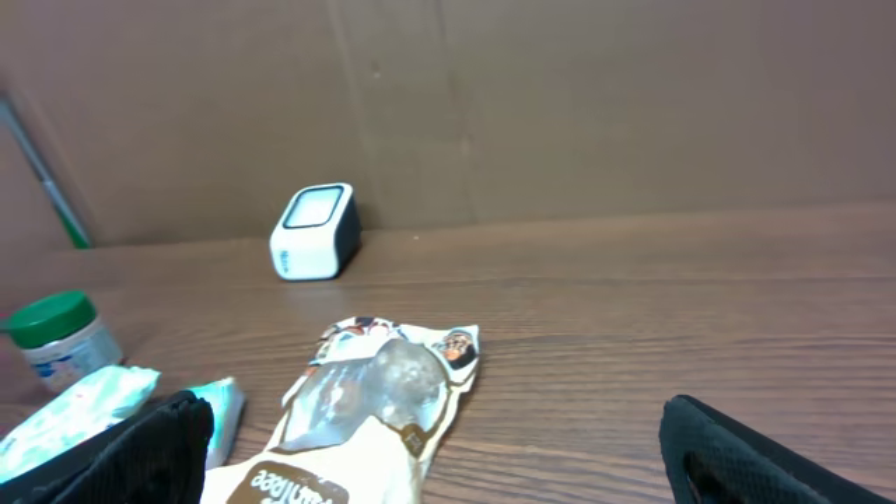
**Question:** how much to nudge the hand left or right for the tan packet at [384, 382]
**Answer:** 4.6 centimetres to the left

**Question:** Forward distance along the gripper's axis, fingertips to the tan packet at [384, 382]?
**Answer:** Approx. 19.4 centimetres

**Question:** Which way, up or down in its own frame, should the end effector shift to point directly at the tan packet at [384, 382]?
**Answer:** Down

